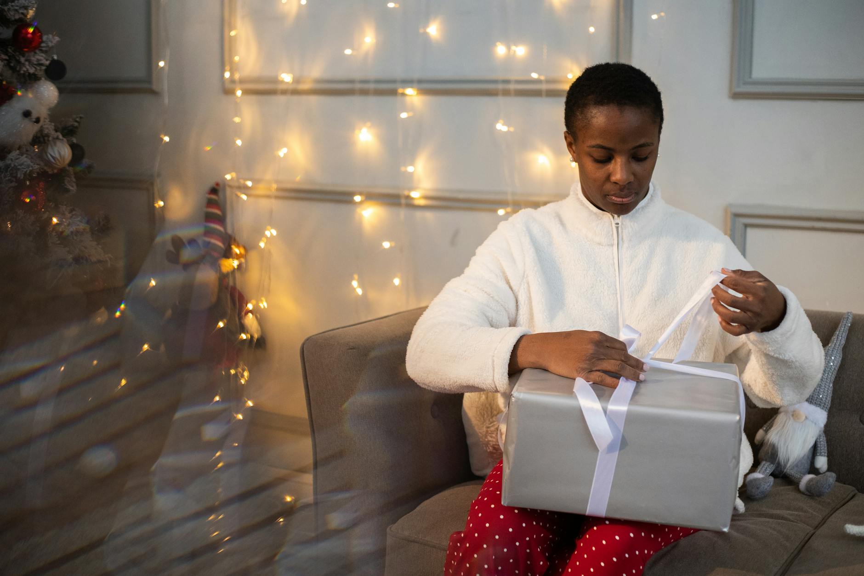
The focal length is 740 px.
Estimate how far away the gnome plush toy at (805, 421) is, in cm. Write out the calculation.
Endpoints: (844, 315), (825, 494)
Real size ≈ 31.5 cm
Apparent size = √((844 - 825)² + (494 - 315)²) = 180 px
Distance = focal length · real size / apparent size = 740 · 31.5 / 180 = 129.5 cm
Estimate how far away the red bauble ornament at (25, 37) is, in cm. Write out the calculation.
Endpoints: (11, 37), (42, 37)
Real size ≈ 7.7 cm
Apparent size = 42 - 11 = 31 px
Distance = focal length · real size / apparent size = 740 · 7.7 / 31 = 183.8 cm
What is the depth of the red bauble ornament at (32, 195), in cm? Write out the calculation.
Endpoints: (34, 180), (34, 211)
Real size ≈ 8.9 cm
Apparent size = 211 - 180 = 31 px
Distance = focal length · real size / apparent size = 740 · 8.9 / 31 = 212.5 cm
